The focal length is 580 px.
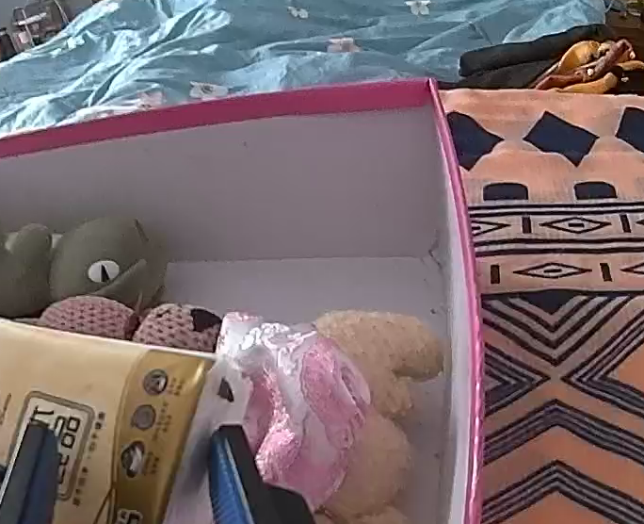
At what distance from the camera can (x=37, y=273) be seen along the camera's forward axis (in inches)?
11.17

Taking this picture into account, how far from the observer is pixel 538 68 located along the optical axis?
680mm

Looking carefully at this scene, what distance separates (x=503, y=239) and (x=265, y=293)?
0.144 meters

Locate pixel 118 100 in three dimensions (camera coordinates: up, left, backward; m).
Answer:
(0.234, 0.278, -0.767)

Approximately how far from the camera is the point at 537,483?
215 millimetres

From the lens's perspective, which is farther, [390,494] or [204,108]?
[204,108]

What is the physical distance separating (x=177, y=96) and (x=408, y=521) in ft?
2.268

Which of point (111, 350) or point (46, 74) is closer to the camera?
point (111, 350)

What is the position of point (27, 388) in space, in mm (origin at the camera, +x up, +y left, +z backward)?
(-30, 68, -121)

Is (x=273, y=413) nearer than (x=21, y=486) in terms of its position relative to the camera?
No

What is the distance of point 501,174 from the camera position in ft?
1.258

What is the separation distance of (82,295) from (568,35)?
679 mm

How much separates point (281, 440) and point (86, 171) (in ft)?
0.698

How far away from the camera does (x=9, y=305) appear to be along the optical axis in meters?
0.284

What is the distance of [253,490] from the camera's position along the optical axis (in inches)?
3.72

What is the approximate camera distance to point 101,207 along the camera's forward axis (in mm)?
327

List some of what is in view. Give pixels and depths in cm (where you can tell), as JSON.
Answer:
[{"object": "yellow tissue pack", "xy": [87, 432], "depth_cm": 11.5}, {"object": "pink box", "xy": [463, 309]}, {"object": "green frog plush", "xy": [77, 262], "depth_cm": 28.1}]

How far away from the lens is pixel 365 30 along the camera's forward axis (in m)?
1.149
